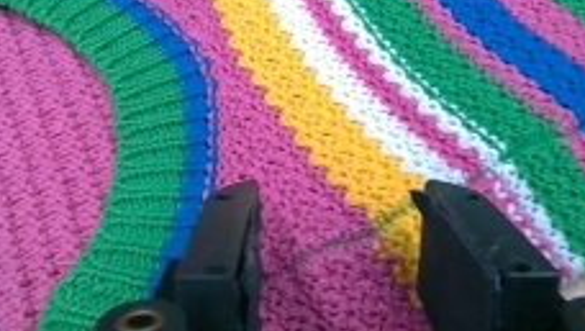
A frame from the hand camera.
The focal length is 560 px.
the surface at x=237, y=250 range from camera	7.2 centimeters
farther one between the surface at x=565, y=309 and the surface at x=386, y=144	the surface at x=386, y=144
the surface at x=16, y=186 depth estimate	10.3 centimeters
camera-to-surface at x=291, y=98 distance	13.4 centimeters
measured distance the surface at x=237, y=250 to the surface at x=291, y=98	6.8 centimeters
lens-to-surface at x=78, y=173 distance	11.1 centimeters
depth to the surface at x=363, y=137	12.9 centimeters
